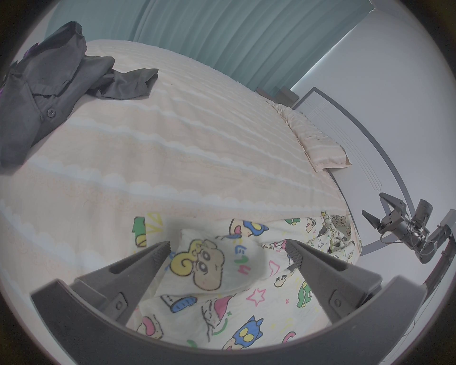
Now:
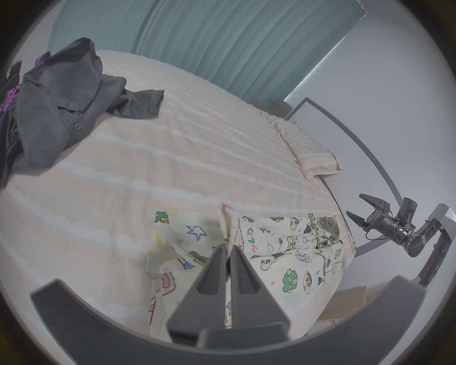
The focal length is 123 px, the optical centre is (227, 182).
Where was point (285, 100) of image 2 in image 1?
[291, 89]
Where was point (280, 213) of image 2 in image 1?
[294, 212]
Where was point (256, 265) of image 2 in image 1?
[271, 283]
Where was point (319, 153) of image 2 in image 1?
[329, 145]
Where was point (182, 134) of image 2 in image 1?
[177, 116]
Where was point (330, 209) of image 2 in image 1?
[339, 206]
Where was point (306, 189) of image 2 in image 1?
[317, 183]
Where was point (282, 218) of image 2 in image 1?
[298, 220]
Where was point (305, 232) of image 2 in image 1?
[320, 233]
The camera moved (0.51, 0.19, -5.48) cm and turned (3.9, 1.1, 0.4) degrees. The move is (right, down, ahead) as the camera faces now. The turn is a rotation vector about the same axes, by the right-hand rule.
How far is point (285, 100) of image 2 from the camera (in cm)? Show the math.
Same point in image 1: (291, 89)
Lens distortion: too large to triangulate
Estimated depth ≈ 134.5 cm
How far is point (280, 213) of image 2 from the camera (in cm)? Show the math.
Same point in image 1: (294, 212)
Lens distortion: too large to triangulate
Estimated depth ≈ 29.5 cm
